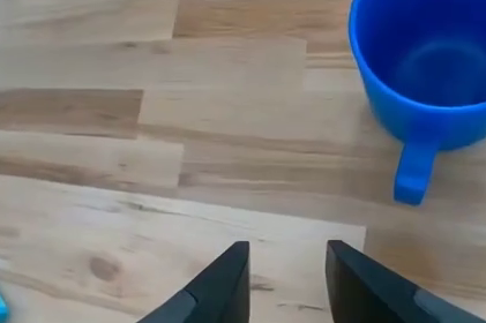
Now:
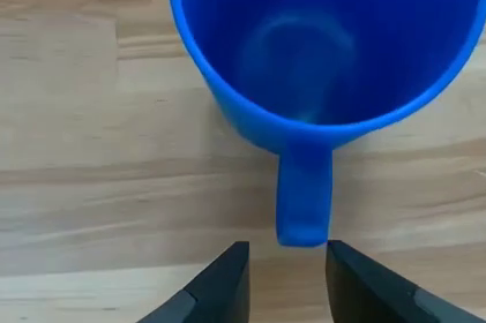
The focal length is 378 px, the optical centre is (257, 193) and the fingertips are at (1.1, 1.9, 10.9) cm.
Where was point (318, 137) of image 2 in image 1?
[436, 116]
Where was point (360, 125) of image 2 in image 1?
[478, 105]
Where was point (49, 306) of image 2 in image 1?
[225, 229]
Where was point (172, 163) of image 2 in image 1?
[327, 144]
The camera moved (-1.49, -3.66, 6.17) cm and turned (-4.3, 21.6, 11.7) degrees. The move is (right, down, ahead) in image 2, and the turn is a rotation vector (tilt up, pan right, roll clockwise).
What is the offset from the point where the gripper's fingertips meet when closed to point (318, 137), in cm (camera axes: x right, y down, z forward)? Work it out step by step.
Same point in image 1: (436, 116)
Lens distortion: small
Without the rotation = (436, 116) rotated by (4.3, -21.6, -11.7) degrees = (264, 75)
Disparity in y = 75 - 137 = -62 px
Pixels from centre = 75 - 193 = -118 px
Depth = (focal length × move down - pixels from centre × move ahead) / disparity = (378 × (-3.66) - (-118) × 6.17) / (-62) = (-1383.48 - (-728.06)) / (-62) = -655.42 / (-62) = 10.6 cm
Right of the camera = (x - centre x) × depth / focal length = (318 - 257) × 10.6 / 378 = 1.7 cm
Down from the camera = (y - centre y) × depth / focal length = (137 - 193) × 10.6 / 378 = -1.6 cm
From the fingertips = (right, down, depth) - fingertips = (1.7, -1.6, 10.6) - (1.1, 1.9, 10.9) = (0.6, -3.5, -0.3) cm
Between the fingers? no
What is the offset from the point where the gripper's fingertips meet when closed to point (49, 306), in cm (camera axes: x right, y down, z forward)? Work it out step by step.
Same point in image 1: (225, 229)
Lens distortion: small
Without the rotation = (225, 229) rotated by (4.3, -21.6, -11.7) degrees = (77, 225)
Disparity in y = 225 - 306 = -81 px
Pixels from centre = 225 - 193 = 32 px
Depth = (focal length × move down - pixels from centre × move ahead) / disparity = (378 × (-3.66) - 32 × 6.17) / (-81) = (-1383.48 - 197.44) / (-81) = -1580.92 / (-81) = 19.5 cm
Right of the camera ≈ -10.9 cm
Down from the camera ≈ 5.9 cm
From the fingertips = (right, down, depth) - fingertips = (-10.9, 5.9, 19.5) - (1.1, 1.9, 10.9) = (-12.0, 4.0, 8.6) cm
Between the fingers? no
